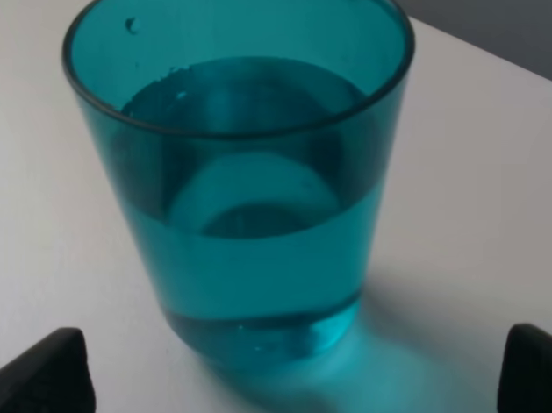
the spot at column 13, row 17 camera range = 320 millimetres
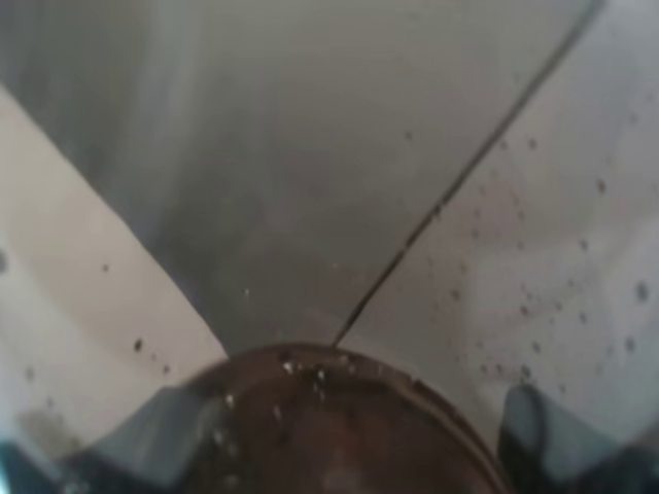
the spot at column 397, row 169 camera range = 365 millimetres
